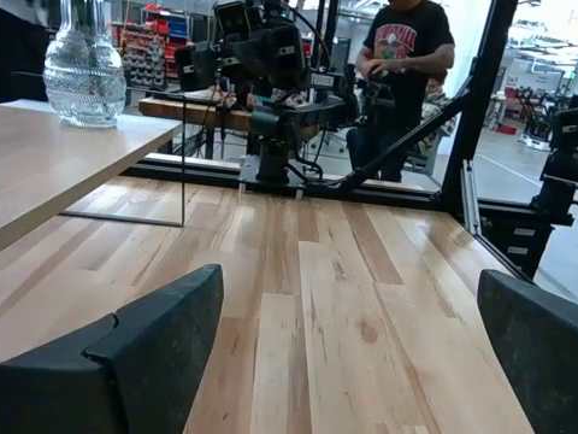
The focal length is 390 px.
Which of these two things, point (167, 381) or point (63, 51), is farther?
point (63, 51)

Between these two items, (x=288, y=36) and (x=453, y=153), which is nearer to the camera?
(x=288, y=36)

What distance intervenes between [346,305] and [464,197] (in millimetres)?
425

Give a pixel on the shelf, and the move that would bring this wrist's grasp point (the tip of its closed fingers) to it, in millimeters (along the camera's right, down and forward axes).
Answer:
(55, 150), offset (-206, -74, 220)

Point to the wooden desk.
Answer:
(331, 242)

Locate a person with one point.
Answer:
(406, 54)

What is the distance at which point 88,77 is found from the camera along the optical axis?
415 millimetres

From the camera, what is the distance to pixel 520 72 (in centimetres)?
381.0

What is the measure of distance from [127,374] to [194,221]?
54.6 cm

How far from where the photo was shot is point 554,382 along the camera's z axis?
7.3 centimetres

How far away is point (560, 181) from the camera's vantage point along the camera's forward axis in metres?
0.779

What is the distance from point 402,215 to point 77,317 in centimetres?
54.5

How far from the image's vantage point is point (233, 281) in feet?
1.488

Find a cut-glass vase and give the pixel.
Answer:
[86, 72]

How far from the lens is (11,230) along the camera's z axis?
0.203 m

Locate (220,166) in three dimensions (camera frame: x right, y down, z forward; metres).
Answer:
(-0.137, -0.103, 0.818)

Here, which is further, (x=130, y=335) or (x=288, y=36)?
(x=288, y=36)

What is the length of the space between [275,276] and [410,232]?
11.28 inches

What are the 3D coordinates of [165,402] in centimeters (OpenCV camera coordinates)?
(-2.4, 3.6, 7.7)

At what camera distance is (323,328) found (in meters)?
0.387

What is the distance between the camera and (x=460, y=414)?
30.0 centimetres
